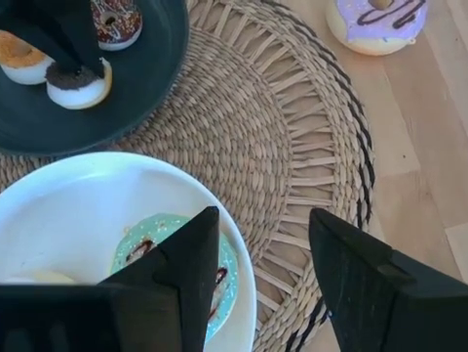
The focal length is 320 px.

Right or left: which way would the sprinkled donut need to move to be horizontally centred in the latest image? Left.
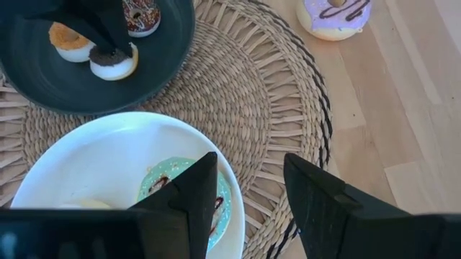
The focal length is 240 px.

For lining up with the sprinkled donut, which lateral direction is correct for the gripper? Right.
